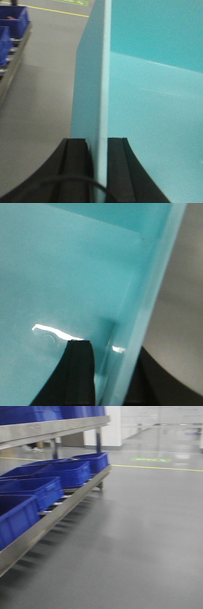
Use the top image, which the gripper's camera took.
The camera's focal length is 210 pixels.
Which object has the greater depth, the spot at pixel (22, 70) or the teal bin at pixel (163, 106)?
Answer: spot at pixel (22, 70)
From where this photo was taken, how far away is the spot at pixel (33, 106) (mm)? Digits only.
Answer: 1578
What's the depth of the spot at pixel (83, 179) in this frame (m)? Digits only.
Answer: 0.086
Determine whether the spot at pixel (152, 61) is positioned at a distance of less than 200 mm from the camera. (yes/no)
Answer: no
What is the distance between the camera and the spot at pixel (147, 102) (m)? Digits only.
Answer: 0.245
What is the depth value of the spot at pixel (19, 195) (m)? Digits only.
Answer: 0.068
